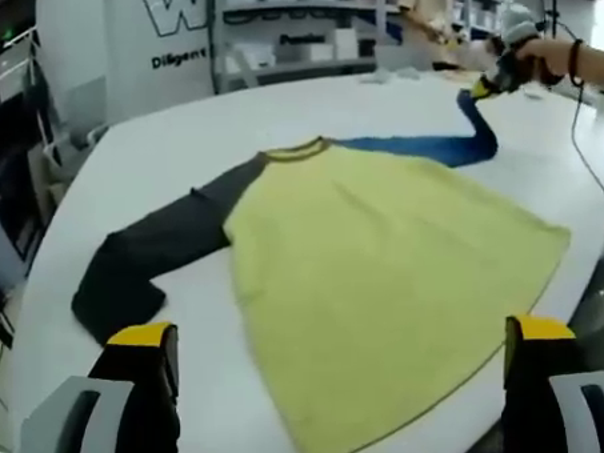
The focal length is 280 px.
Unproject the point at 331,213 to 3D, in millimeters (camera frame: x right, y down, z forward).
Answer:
(35, -15, 335)

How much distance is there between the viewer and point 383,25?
6.828ft

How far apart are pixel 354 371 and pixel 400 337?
46 mm

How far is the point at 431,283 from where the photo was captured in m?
0.24

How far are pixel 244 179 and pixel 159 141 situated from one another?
1.219 ft

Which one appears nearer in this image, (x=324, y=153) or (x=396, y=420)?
(x=396, y=420)

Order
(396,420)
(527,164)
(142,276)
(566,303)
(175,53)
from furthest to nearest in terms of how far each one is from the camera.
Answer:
(175,53) → (527,164) → (142,276) → (566,303) → (396,420)

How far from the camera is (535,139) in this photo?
497 millimetres

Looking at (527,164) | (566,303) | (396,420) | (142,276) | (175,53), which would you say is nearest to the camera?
(396,420)

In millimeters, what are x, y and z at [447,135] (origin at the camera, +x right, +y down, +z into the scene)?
(307, -190, 520)

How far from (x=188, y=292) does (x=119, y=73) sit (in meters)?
2.61

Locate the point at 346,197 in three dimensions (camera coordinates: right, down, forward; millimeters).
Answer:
(56, -37, 358)

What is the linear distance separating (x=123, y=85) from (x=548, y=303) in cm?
286.9

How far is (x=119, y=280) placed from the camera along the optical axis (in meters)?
0.26

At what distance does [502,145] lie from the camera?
1.529 feet

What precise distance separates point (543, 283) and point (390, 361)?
0.18 meters

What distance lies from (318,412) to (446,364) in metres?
0.10

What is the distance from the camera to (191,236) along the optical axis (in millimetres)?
321

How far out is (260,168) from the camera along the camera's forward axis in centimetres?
43.6

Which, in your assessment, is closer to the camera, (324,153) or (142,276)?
(142,276)

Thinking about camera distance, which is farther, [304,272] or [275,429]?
[304,272]

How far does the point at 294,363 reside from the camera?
0.645 feet

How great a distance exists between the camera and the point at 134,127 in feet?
2.63
